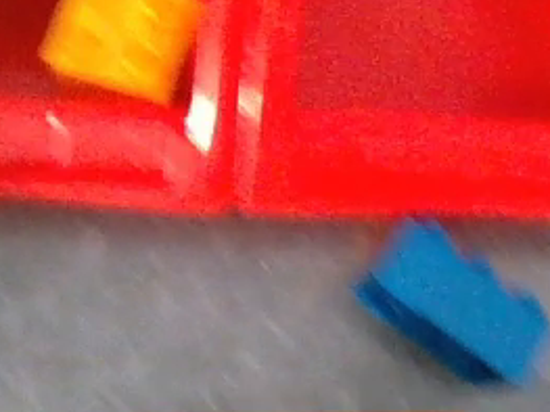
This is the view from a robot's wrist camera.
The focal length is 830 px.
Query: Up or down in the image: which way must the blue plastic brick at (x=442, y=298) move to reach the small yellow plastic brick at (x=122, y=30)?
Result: up
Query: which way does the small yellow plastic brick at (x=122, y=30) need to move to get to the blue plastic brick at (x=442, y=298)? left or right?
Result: right
